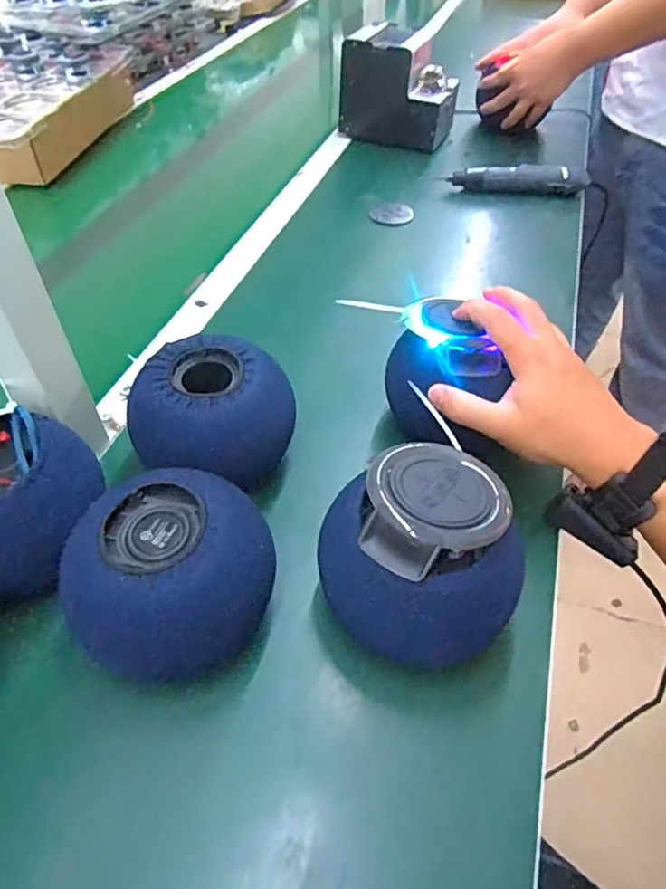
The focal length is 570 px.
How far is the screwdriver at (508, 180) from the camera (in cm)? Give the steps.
Opposite edges: (444, 180), (588, 180)
Real size across the line of sight ≈ 23.0 cm
Size in the image = 588 − 444 = 144 px
Depth = focal length × real size / size in the image = 570 × 23.0 / 144 = 91.0 cm
